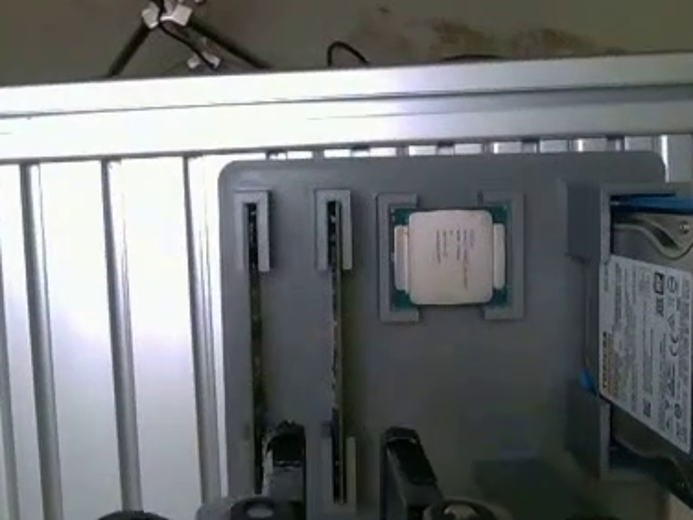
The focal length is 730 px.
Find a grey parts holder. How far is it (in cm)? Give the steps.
Location: (474, 378)
Edges: (225, 368), (582, 360)
Size in pixels = sqrt((582 - 225)^2 + (368 - 360)^2) = 357 px
True size: about 16.7 cm
Depth = focal length * true size / size in pixels = 730 * 16.7 / 357 = 34.1 cm
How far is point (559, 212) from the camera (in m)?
0.332
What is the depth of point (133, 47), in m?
0.859
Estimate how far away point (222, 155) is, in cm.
34.3
